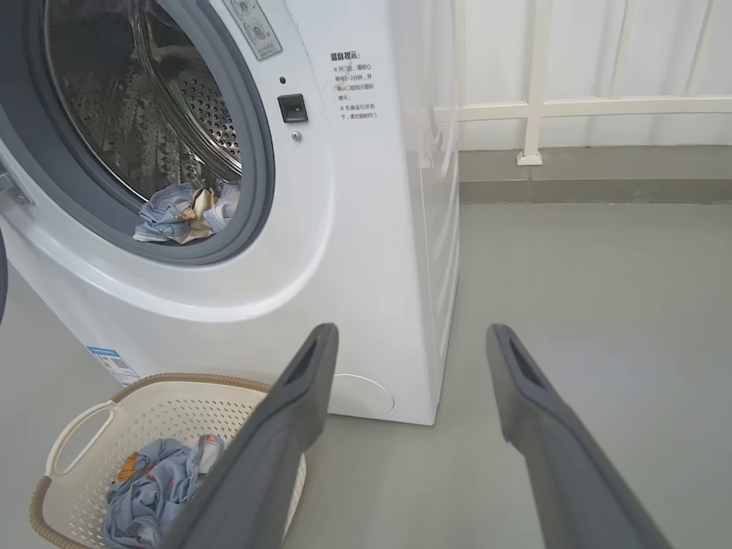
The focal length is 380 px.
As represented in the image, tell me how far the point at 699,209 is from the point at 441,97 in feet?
2.777

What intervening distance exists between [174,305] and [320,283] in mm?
233

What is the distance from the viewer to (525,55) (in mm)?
916

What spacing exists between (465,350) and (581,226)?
49.2 centimetres

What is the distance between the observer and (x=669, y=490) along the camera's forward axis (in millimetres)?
407

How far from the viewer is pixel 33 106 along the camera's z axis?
0.417 meters

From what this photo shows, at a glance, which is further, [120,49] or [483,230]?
[483,230]

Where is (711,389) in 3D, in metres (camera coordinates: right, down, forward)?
(0.497, 0.167, 0.492)

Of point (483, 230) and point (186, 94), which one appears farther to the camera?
point (483, 230)

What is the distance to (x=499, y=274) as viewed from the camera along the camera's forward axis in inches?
30.92

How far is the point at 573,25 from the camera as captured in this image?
2.825 feet

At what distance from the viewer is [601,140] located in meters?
1.057

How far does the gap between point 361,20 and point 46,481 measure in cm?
56.2

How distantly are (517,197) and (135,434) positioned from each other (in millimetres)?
966

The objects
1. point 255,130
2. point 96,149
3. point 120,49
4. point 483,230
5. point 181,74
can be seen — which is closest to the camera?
point 255,130

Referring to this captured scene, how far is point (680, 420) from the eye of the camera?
468mm

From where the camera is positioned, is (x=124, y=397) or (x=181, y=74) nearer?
(x=124, y=397)

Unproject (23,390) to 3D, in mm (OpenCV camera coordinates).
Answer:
(-661, 225, 762)

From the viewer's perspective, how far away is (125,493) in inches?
19.06

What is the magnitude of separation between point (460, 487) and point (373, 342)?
0.725 feet

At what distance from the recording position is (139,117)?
0.586 m

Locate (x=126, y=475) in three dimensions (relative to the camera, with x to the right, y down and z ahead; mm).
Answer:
(-298, 251, 491)

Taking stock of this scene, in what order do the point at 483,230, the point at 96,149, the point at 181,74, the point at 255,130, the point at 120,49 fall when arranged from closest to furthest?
the point at 255,130
the point at 96,149
the point at 120,49
the point at 181,74
the point at 483,230
